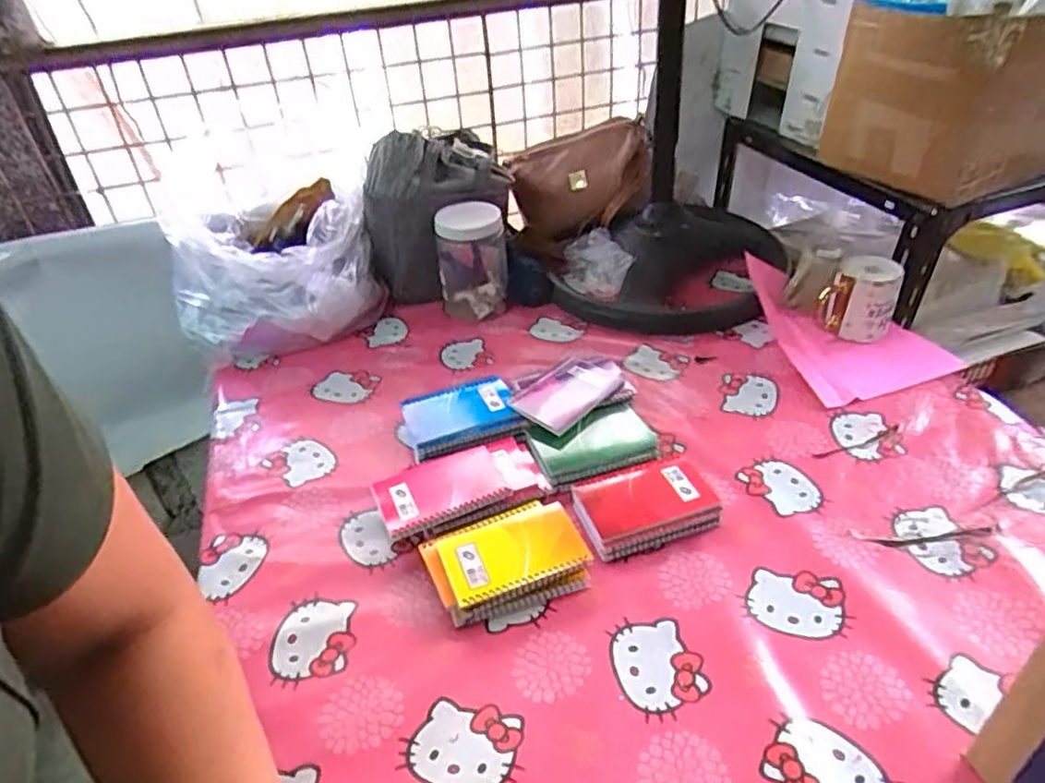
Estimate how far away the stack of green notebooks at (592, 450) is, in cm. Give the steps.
Edges: (535, 459), (651, 428)
True size ≈ 13.9 cm
Size in the image = √((651 − 535)² + (459 − 428)²) = 120 px
Focal length ≈ 670 px
Distance = focal length × true size / size in the image = 670 × 13.9 / 120 = 77.6 cm
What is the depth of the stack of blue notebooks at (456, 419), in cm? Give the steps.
Edges: (403, 425), (513, 393)
True size ≈ 14.0 cm
Size in the image = √((513 − 403)² + (425 − 393)²) = 115 px
Distance = focal length × true size / size in the image = 670 × 14.0 / 115 = 81.6 cm
